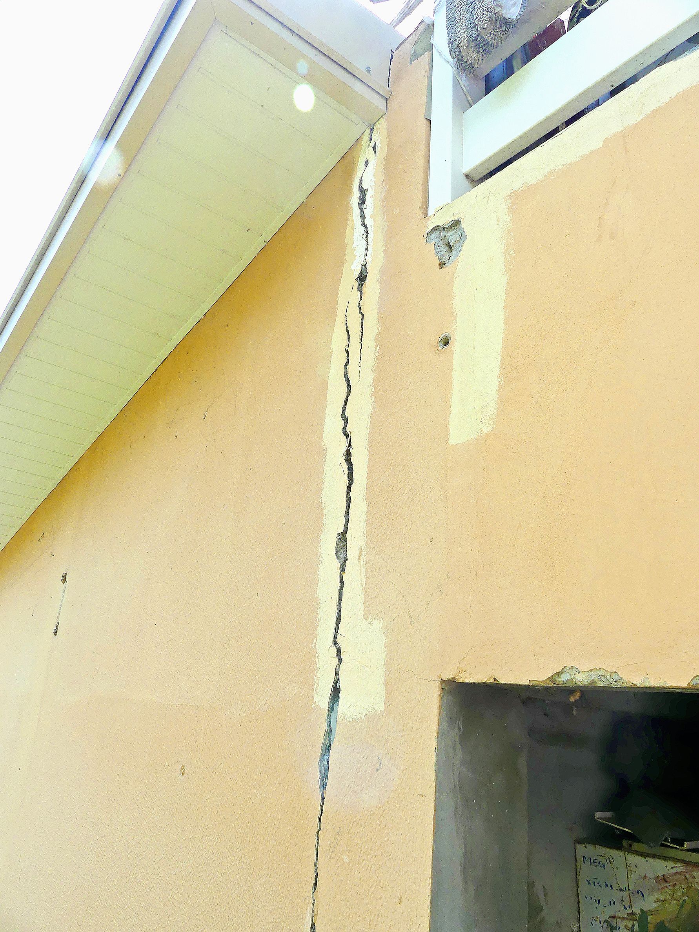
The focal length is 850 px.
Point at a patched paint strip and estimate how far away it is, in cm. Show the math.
Location: (333, 489)
Endpoints: (342, 718), (365, 135)
Apparent size = √((365 - 342)² + (718 - 135)²) = 583 px
Physical size ≈ 185.0 cm
Distance = focal length · physical size / apparent size = 850 · 185.0 / 583 = 269.7 cm
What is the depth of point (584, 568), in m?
1.994
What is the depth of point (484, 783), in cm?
222.3
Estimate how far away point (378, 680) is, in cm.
233.3
